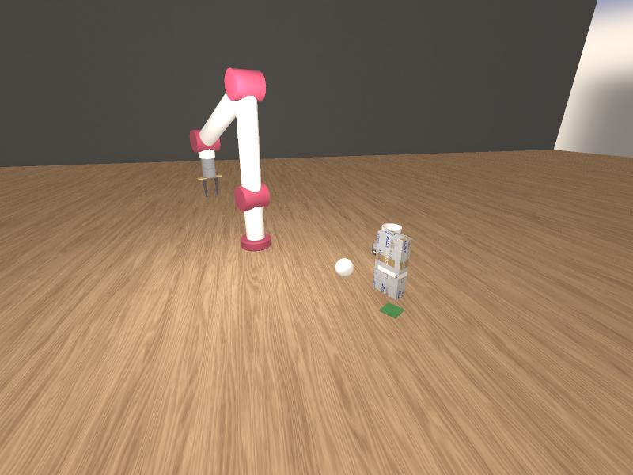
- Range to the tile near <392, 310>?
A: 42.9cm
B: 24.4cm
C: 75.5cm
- C
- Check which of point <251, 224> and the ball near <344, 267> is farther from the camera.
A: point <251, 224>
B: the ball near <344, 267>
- A
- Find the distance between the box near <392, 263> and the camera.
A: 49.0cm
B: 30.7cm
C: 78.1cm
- C
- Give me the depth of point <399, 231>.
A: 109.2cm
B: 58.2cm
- A
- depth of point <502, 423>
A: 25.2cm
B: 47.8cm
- B
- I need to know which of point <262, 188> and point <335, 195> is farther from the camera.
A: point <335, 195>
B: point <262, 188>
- A
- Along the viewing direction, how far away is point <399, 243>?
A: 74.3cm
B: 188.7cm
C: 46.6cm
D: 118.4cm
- A
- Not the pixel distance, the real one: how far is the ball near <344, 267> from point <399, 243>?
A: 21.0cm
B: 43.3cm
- A
